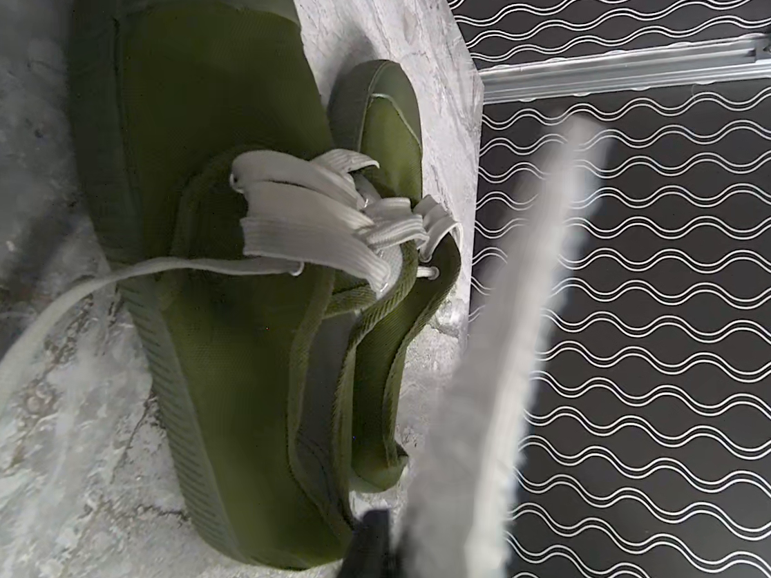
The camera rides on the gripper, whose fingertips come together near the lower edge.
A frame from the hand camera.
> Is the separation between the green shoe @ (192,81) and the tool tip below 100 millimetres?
Nope
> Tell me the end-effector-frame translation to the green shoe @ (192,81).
Left by 79 millimetres; up by 72 millimetres; forward by 110 millimetres
